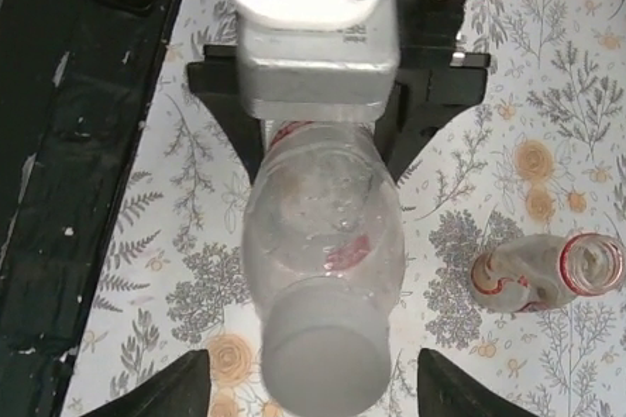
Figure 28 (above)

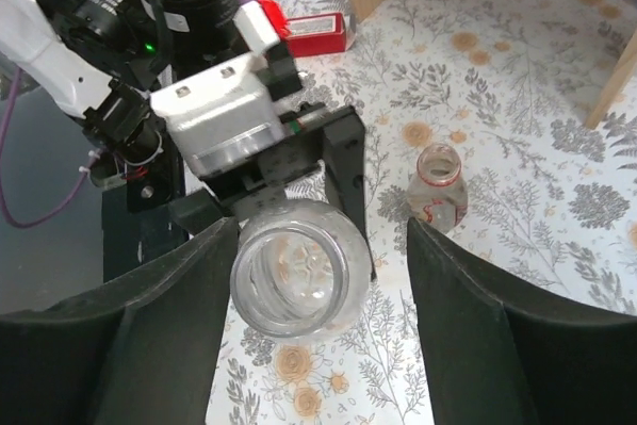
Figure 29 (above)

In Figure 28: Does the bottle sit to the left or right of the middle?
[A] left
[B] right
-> [B]
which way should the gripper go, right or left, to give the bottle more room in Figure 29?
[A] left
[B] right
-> [A]
